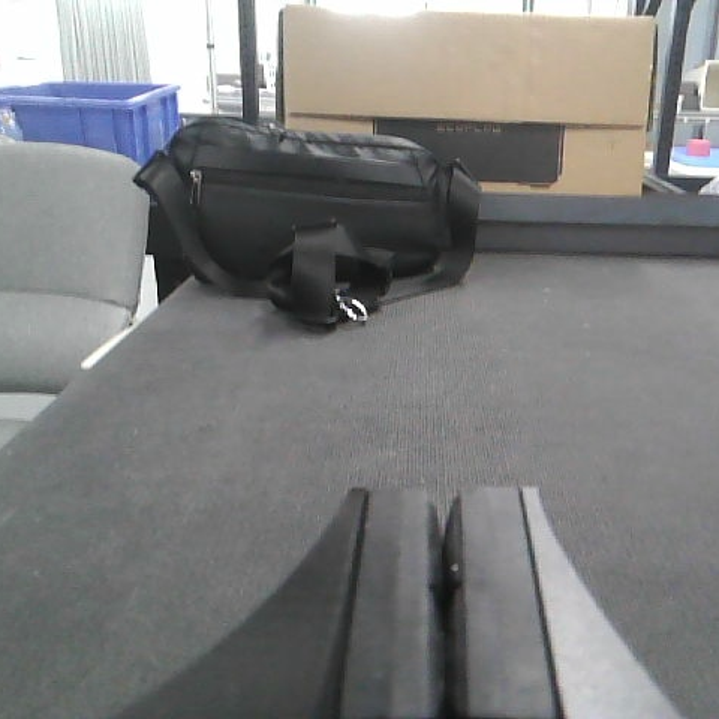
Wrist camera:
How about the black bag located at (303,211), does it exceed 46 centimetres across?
no
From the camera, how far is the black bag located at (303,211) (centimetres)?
76.2 centimetres
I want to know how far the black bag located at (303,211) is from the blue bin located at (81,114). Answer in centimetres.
82.6 centimetres
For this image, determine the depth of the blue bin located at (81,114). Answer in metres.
1.360 metres
